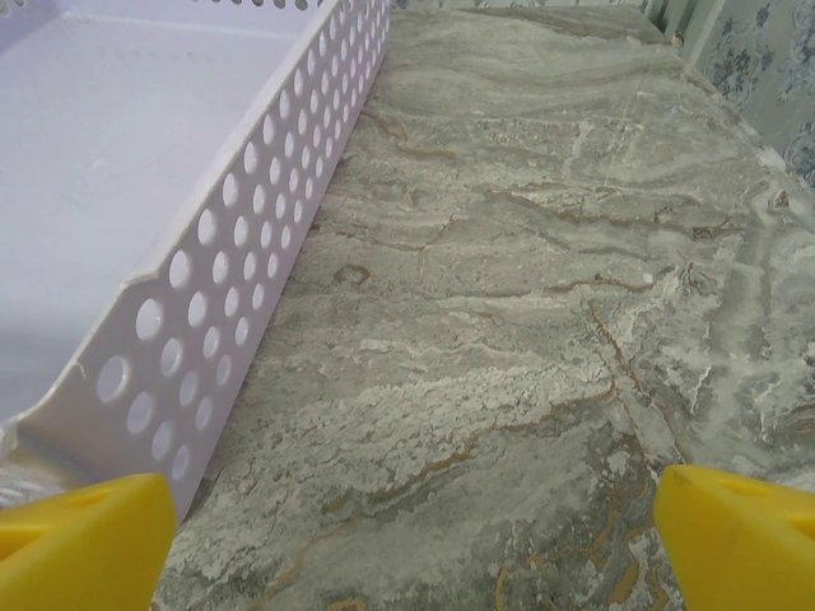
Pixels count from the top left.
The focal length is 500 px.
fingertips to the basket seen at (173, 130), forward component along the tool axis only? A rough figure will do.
About 21cm.
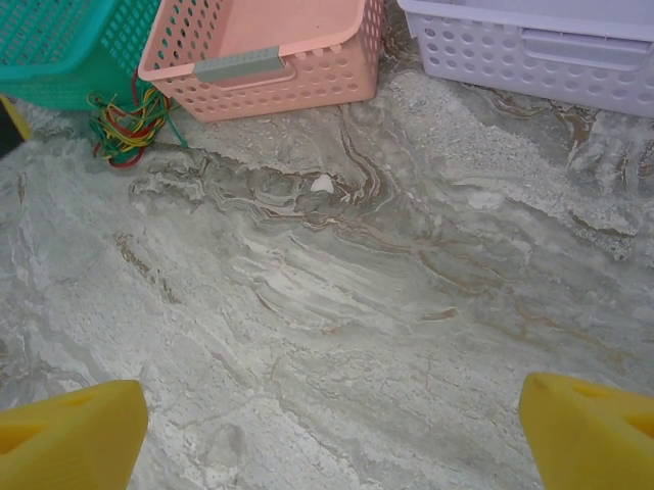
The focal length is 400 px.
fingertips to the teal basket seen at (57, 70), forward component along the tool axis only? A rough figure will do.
About 32cm.
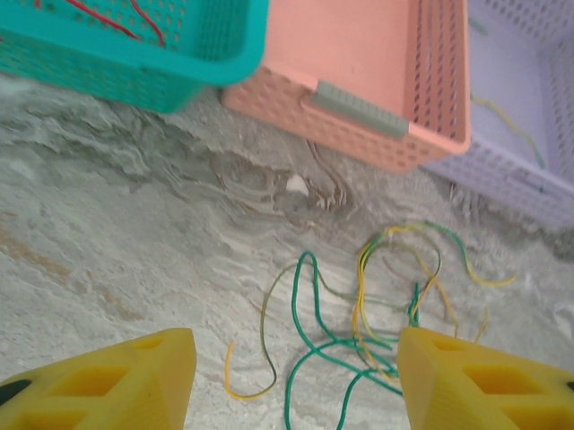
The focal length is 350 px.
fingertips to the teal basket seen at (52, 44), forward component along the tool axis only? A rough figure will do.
About 11cm.
